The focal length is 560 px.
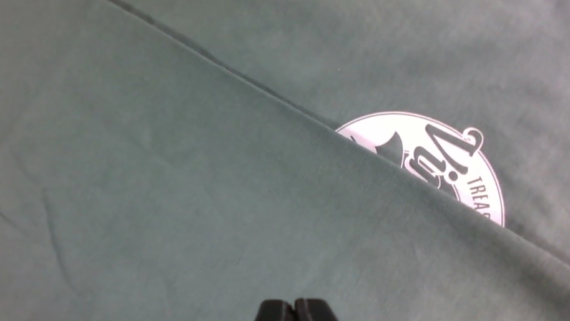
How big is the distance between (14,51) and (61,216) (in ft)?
0.280

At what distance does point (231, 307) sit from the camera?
0.699ft

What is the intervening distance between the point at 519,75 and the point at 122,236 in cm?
17.4

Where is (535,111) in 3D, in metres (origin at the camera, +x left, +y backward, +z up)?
(-0.101, -0.234, 0.020)

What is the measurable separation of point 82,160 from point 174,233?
53mm

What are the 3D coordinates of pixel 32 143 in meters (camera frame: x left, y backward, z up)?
(0.109, -0.244, 0.007)

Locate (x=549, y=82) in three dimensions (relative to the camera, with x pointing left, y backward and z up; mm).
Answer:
(-108, -237, 31)

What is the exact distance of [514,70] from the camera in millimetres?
239

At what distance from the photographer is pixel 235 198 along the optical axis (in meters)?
0.225

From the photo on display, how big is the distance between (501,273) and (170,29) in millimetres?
173

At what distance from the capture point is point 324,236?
22.0 cm

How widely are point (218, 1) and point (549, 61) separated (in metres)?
0.143

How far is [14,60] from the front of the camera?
259 millimetres

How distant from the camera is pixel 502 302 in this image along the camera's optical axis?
0.213 m

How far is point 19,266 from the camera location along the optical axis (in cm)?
22.7

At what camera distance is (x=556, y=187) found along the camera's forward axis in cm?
22.5

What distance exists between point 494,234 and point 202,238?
0.113 meters

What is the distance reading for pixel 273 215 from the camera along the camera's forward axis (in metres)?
0.223
